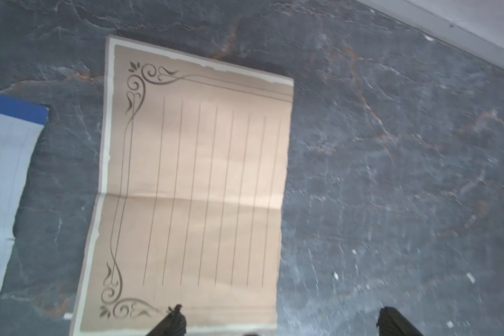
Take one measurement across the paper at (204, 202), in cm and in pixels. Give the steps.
True size: about 12.9 cm
Edges: (99, 189), (280, 213)
Size in the image = sqrt((280 - 99)^2 + (213 - 189)^2) = 183 px
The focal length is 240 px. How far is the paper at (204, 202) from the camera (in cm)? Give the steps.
Distance = focal length * true size / size in the image = 240 * 12.9 / 183 = 16.9 cm
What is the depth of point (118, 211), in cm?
16.6
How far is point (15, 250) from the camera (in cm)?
15.4
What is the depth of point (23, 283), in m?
0.156
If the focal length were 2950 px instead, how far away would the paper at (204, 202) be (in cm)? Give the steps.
Distance = focal length * true size / size in the image = 2950 * 12.9 / 183 = 208.0 cm
